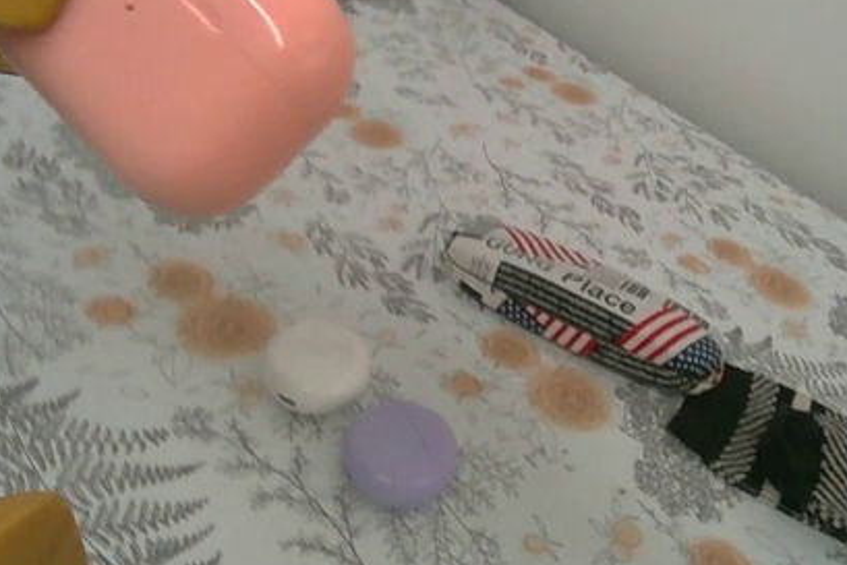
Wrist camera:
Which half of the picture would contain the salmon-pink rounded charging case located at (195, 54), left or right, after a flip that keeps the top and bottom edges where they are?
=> right
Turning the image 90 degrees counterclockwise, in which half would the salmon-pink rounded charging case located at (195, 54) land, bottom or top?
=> bottom
